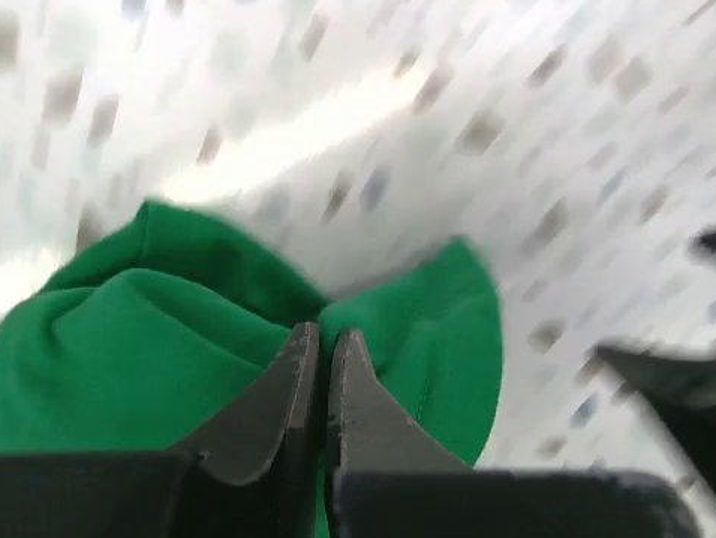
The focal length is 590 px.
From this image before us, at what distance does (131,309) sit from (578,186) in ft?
0.967

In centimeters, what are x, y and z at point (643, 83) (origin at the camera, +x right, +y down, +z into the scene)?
(20.0, -13.0, 39.8)

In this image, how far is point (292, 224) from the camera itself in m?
0.335

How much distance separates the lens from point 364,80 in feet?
1.131

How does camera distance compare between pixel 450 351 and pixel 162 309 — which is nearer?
pixel 162 309

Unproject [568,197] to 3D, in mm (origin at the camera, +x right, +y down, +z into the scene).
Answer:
(140, -48, 384)

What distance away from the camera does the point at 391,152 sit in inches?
13.78

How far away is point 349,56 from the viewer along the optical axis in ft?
1.122

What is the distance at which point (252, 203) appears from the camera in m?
0.328

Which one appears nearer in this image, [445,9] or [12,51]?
[12,51]

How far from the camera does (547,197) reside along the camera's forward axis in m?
0.380

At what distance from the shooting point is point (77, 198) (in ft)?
0.996

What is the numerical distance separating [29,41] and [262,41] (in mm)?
121

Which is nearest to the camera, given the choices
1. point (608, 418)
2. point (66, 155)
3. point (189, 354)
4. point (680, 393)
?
point (680, 393)

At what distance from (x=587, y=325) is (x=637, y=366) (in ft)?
0.565

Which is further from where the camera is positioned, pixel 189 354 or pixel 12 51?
pixel 12 51

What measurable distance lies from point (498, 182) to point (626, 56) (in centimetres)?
13.6

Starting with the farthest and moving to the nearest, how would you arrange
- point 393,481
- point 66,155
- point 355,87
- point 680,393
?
point 355,87 > point 66,155 > point 680,393 > point 393,481

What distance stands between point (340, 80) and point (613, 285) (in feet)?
0.745

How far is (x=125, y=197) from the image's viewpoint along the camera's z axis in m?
0.310

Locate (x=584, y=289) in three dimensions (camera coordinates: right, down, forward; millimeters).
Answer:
(151, 14, 388)

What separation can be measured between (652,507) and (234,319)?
0.208m

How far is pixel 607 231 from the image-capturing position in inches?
15.44
